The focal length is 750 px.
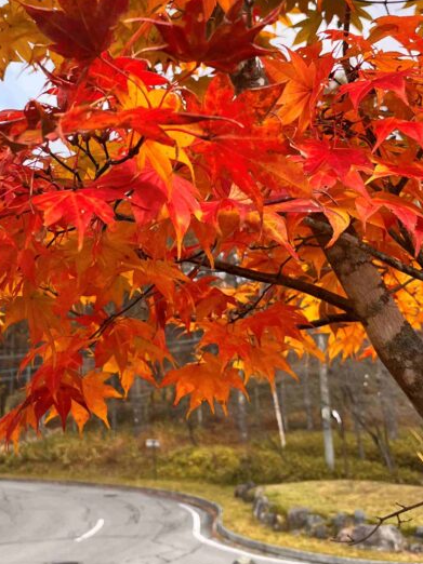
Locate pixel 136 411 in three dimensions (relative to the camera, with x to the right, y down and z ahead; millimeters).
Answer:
(-2765, 4678, 27979)

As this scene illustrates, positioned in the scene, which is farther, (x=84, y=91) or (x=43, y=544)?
(x=43, y=544)

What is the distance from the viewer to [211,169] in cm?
119

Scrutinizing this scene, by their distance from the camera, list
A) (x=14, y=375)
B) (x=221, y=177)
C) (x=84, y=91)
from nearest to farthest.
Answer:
(x=84, y=91)
(x=221, y=177)
(x=14, y=375)

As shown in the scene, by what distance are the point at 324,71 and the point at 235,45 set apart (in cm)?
38

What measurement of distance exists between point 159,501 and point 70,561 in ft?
22.3

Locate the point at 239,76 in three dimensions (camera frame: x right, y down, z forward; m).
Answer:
(0.08, -0.55, 1.97)

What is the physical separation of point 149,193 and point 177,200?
0.04 meters

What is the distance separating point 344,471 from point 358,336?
1769 centimetres

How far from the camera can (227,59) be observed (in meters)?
1.03

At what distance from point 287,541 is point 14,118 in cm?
1290

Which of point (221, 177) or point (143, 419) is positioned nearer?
point (221, 177)

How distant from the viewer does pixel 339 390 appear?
23308 mm

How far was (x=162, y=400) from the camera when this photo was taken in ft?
103

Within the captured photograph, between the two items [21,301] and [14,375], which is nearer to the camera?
[21,301]

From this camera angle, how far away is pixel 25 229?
1228 mm

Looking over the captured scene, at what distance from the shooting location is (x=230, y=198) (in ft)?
4.19

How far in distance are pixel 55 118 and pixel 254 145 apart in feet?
1.04

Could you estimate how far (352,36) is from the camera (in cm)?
152

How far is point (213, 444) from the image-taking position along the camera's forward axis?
87.6 feet

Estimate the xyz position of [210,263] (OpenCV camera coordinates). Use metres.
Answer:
(0.00, -0.04, 1.64)

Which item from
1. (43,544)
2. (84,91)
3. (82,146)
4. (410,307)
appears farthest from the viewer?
(43,544)

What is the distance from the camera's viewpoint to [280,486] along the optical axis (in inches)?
694
